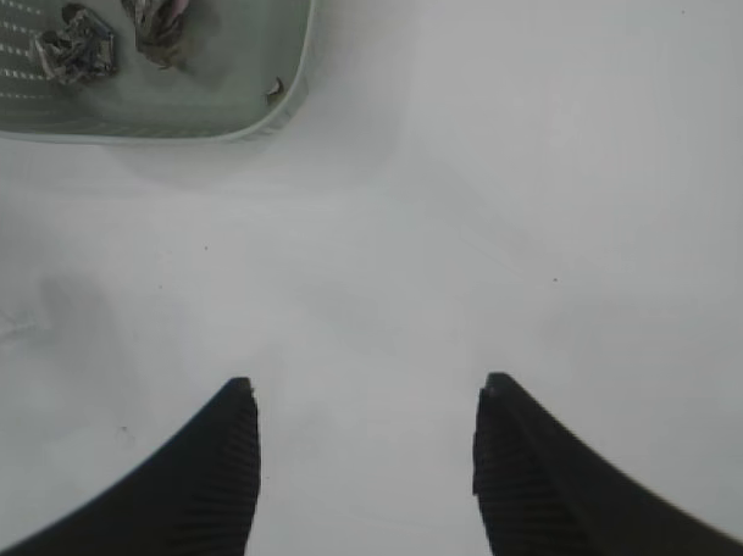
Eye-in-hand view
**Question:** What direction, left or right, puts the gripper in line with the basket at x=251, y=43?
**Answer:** Left

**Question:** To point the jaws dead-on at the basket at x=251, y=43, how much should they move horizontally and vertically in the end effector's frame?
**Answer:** 0.052 metres to the left, 0.051 metres up

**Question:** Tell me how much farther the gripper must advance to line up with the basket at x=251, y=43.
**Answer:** 0.223 metres

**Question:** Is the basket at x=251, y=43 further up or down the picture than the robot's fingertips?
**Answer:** Up

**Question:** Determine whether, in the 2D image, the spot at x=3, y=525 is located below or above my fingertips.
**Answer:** Below

